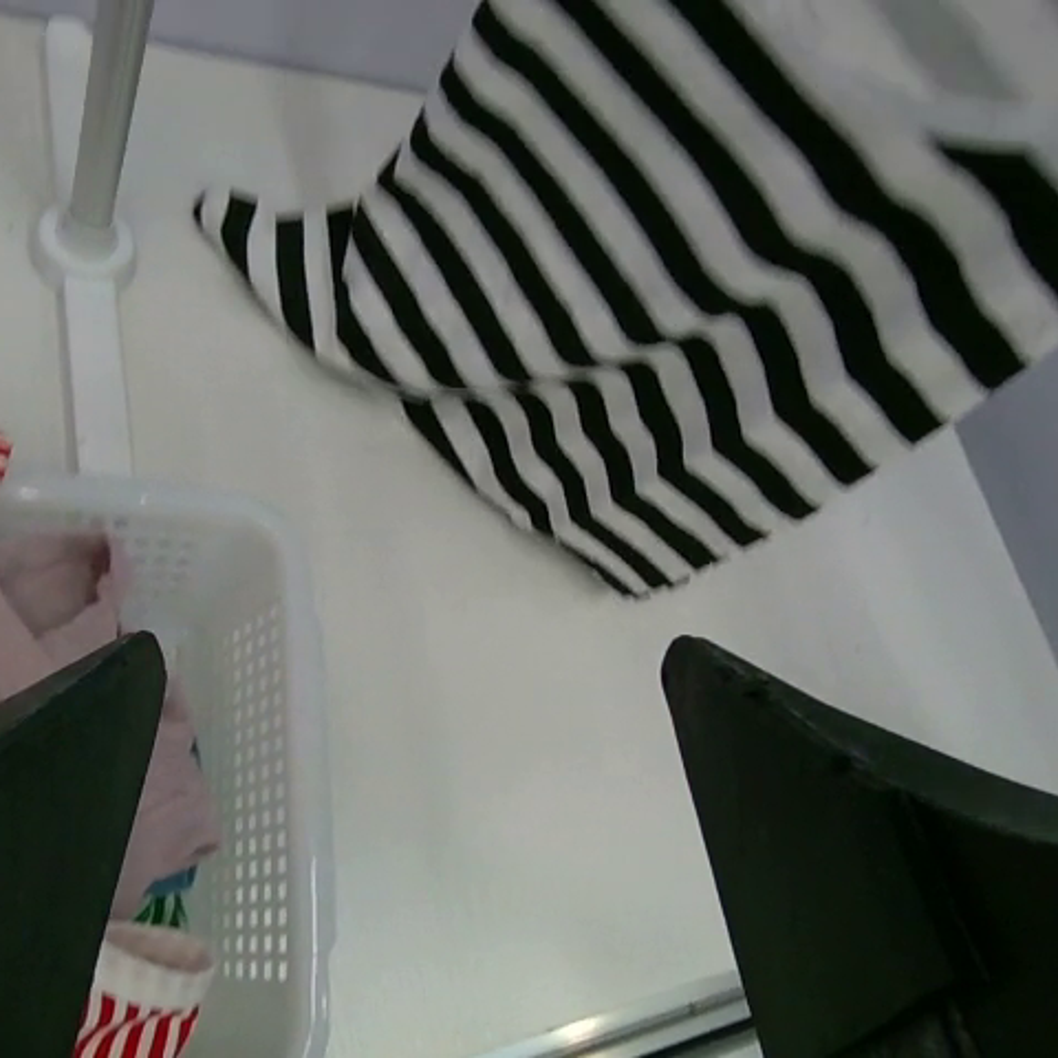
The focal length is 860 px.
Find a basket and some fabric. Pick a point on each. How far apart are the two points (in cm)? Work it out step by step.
Basket: at (219, 567), depth ~ 42.2 cm
Fabric: at (671, 274), depth ~ 40.3 cm
Gap across the image ~ 25.7 cm
Depth gap = 42.2 - 40.3 = 1.9 cm
Straight-line distance = sqrt(gap across the image**2 + depth gap**2) = sqrt(25.7**2 + 1.9**2) = 25.8 cm
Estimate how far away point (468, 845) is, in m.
0.497
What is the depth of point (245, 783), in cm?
40.3
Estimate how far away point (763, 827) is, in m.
0.107
